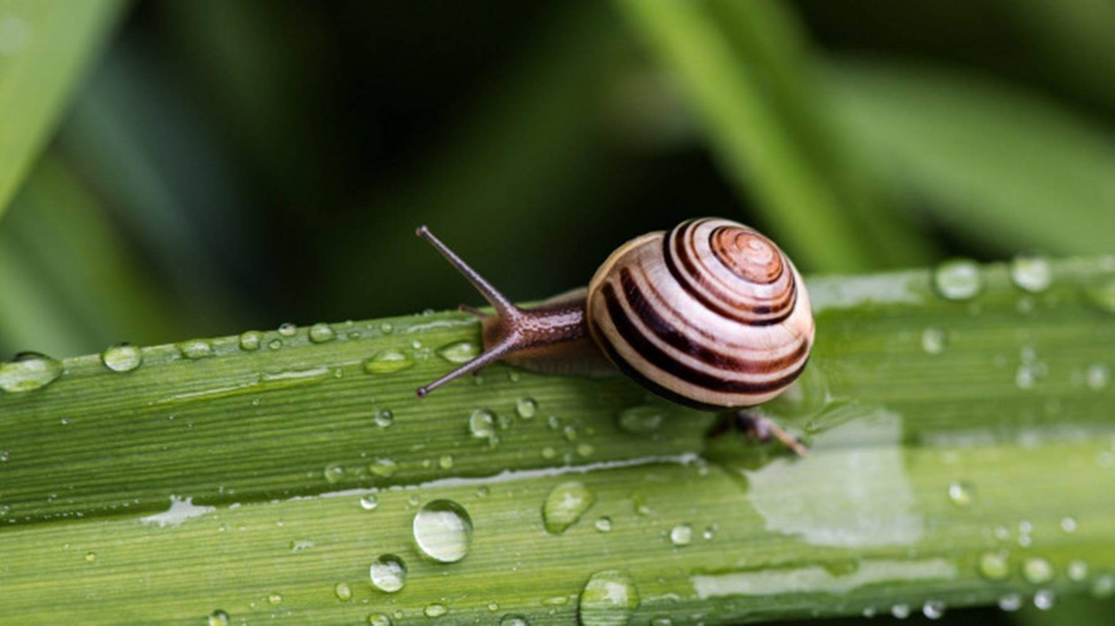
The scene depth at the point at x=1062, y=283 is 5 in.
Measured from the camera, the brown striped shell @ x=702, y=313 is 5 in away.
A straight line from the point at x=1047, y=431 to the point at x=765, y=98 would be 2 in long.
